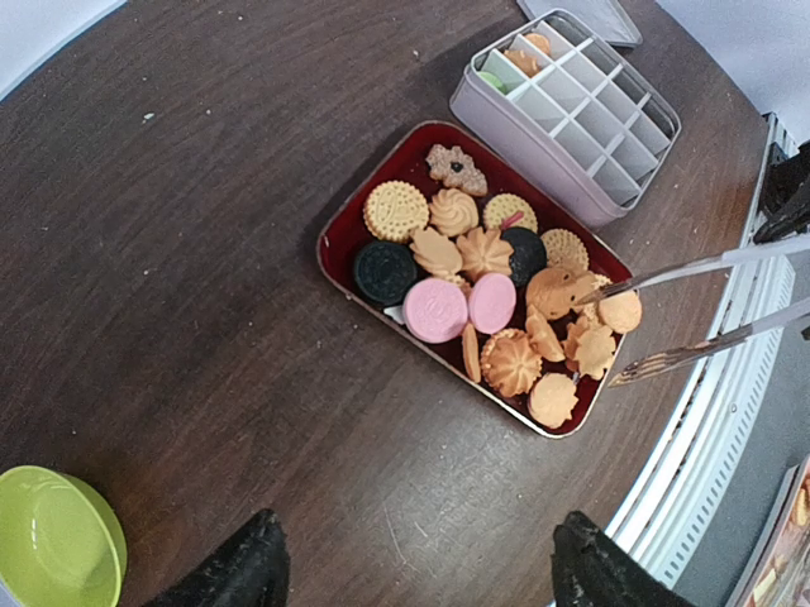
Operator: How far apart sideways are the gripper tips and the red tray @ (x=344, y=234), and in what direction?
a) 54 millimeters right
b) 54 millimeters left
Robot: b
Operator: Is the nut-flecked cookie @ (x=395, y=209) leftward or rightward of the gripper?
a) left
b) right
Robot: a
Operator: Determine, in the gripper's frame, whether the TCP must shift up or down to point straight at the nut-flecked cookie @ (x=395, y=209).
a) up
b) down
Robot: a
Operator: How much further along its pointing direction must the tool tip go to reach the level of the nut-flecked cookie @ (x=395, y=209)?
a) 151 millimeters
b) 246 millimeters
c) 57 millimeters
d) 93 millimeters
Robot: b
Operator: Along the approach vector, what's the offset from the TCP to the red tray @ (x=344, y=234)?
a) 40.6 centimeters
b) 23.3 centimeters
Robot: b
